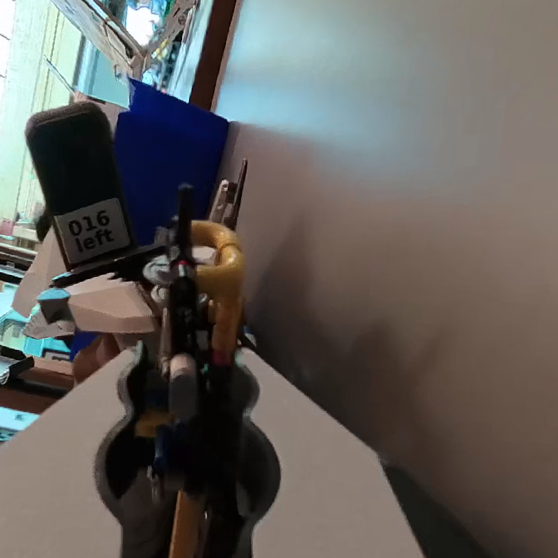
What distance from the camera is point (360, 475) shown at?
89 millimetres

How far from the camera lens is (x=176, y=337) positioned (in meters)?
0.155

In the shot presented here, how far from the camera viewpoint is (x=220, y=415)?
17.9 cm

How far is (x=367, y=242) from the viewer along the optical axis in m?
0.195

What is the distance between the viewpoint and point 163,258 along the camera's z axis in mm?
183

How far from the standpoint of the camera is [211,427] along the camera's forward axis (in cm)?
17.8

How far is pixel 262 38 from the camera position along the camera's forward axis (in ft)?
1.700
